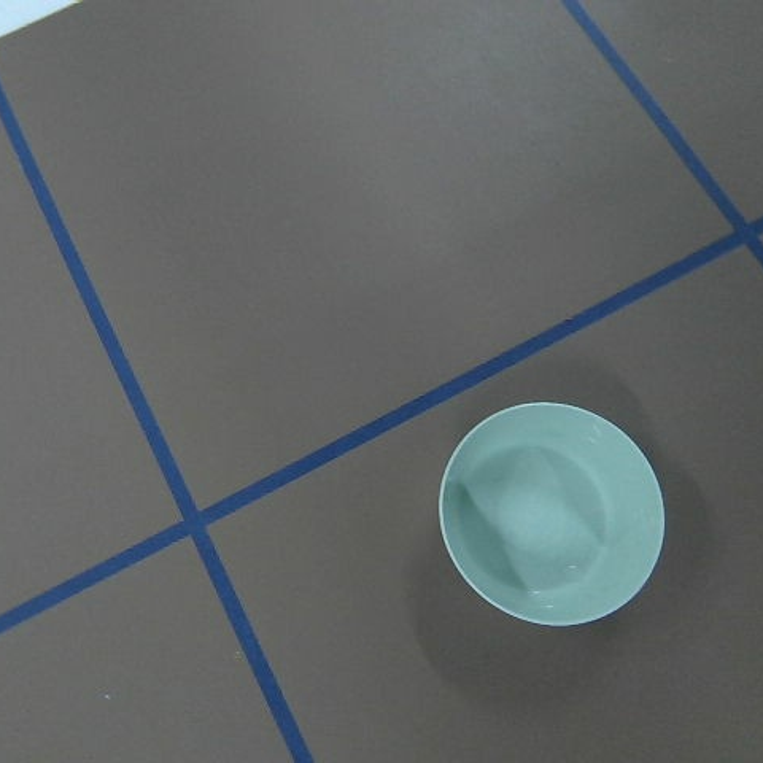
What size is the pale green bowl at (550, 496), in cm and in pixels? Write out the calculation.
Real size ≈ 12.2 cm
Opposite edges: (470, 432), (633, 595)
Apparent size = sqrt((633 - 470)^2 + (595 - 432)^2) = 231 px
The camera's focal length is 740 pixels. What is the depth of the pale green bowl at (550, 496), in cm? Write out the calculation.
Depth = focal length * real size / apparent size = 740 * 12.2 / 231 = 39.1 cm
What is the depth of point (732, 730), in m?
0.41
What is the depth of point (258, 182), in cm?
52.7
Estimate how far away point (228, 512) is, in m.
0.46
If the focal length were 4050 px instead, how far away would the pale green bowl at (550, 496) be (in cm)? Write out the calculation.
Depth = focal length * real size / apparent size = 4050 * 12.2 / 231 = 213.9 cm
